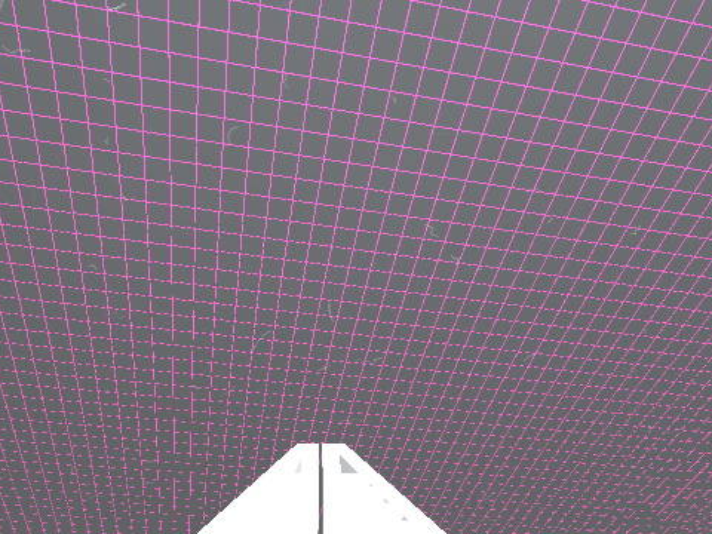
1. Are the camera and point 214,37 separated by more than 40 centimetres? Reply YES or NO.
NO
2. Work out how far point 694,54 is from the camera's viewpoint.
about 22.0 centimetres
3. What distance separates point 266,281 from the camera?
about 27.0 centimetres
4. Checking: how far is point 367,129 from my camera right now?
about 22.7 centimetres
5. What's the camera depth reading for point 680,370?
about 33.9 centimetres
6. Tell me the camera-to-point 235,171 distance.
about 23.2 centimetres
